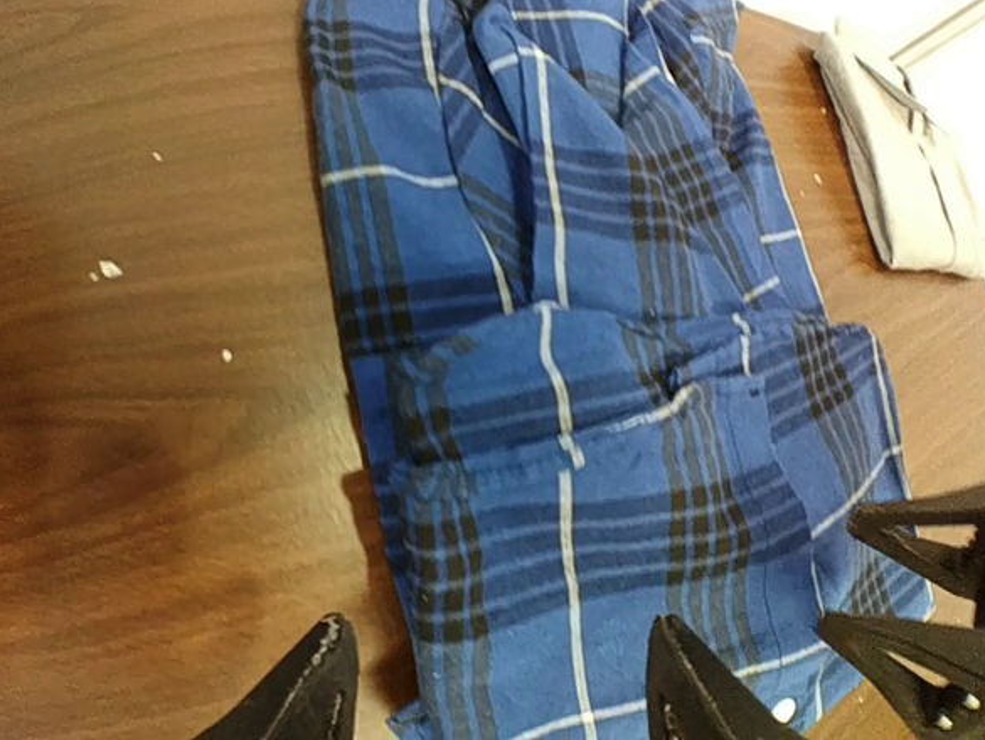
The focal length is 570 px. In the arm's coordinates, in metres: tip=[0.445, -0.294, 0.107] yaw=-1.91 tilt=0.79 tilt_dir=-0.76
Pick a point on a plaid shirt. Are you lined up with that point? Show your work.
Plaid shirt: at (625, 427)
Going straight down, the gripper lands at: (411, 593)
Offset right in the picture ~ 0.071 m
Offset up in the picture ~ 0.052 m
Picture right, in the arm's axes = (cos(yaw), sin(yaw)) = (cos(-1.91), sin(-1.91)) = (-0.333, -0.943)
Picture up, in the arm's axes = (-sin(yaw), cos(yaw)) = (0.943, -0.333)
Move = offset right * picture right + offset up * picture up = 0.071 * (-0.333, -0.943) + 0.052 * (0.943, -0.333) = (0.025, -0.084) m
Target = tip + move = (0.445, -0.294) + (0.025, -0.084) = (0.470, -0.378) m
Distance to move = sqrt(0.025**2 + (-0.084)**2) = 0.088 m
Lined up (within 0.02 m)? 0.088 >= 0.02, so no
